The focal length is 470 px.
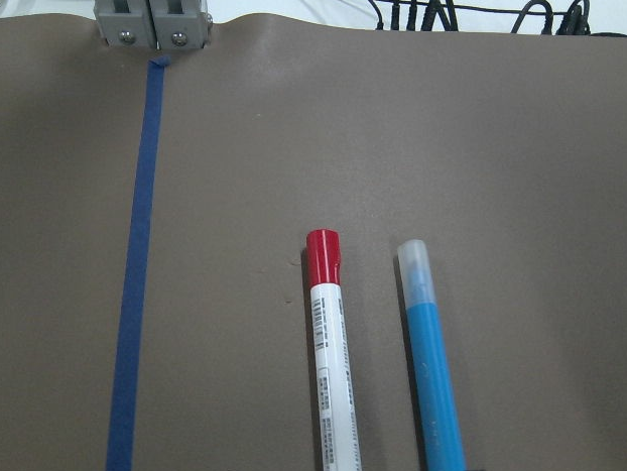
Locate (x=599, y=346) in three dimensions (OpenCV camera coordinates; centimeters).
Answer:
(14.6, 5.7, 23.8)

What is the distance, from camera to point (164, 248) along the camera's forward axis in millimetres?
243

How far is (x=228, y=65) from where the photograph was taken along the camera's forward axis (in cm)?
31.6

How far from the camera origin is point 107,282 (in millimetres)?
230

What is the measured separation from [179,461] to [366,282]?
0.119 m

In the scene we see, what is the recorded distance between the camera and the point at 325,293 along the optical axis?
224 millimetres

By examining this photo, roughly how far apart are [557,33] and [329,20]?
0.793 feet

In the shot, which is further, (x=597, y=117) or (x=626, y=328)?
(x=597, y=117)

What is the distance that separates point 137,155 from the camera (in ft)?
0.891

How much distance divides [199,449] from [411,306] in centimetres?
11.5

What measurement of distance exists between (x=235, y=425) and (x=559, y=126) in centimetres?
28.2

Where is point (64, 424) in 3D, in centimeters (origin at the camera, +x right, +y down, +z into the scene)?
(-10.4, 7.9, 19.5)

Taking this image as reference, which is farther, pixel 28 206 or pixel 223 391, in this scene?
pixel 28 206

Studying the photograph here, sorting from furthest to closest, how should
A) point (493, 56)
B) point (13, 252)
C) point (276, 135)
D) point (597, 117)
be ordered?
point (493, 56) > point (597, 117) > point (276, 135) > point (13, 252)

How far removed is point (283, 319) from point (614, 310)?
17.7 cm

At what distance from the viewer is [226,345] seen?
0.720ft

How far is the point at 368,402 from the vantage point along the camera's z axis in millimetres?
212

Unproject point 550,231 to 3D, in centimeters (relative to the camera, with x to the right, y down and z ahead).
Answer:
(13.9, -0.2, 27.2)

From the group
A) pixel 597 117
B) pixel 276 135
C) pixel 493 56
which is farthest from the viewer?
pixel 493 56

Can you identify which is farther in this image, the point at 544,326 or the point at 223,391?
the point at 544,326

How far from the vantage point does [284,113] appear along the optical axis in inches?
11.84

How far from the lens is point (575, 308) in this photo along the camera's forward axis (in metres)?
0.248

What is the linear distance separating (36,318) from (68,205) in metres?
0.064
